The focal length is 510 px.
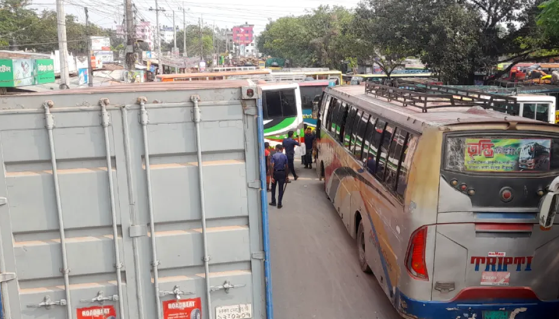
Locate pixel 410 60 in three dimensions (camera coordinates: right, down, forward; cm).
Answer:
(1647, -1252, 6377)

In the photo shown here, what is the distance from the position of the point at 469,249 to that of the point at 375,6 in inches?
961

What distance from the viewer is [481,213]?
5020 mm

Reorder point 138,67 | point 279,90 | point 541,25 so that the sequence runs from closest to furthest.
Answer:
1. point 279,90
2. point 541,25
3. point 138,67

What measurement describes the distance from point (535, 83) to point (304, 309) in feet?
82.9

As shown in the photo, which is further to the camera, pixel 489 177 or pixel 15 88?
pixel 15 88

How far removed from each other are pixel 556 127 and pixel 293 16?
2851 inches

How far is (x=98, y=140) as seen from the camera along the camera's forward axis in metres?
3.95

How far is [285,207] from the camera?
11696 mm

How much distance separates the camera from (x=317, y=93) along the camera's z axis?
20.9 meters

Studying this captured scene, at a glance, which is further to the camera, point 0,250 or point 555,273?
point 555,273

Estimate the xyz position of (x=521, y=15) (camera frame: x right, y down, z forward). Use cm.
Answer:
(1195, -712, 2501)

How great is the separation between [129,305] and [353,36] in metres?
29.1

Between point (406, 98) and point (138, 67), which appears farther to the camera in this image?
point (138, 67)

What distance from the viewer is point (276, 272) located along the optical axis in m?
7.81

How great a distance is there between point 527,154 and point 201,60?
4377 cm

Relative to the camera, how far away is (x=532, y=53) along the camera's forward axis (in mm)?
26903

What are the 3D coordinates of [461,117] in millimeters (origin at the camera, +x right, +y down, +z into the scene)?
(1977, -456, 5496)

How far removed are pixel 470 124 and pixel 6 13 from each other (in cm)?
4816

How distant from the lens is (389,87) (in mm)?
8320

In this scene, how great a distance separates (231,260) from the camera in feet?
13.9

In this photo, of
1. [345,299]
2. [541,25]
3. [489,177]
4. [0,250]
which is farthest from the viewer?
[541,25]

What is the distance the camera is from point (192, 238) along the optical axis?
13.6 feet
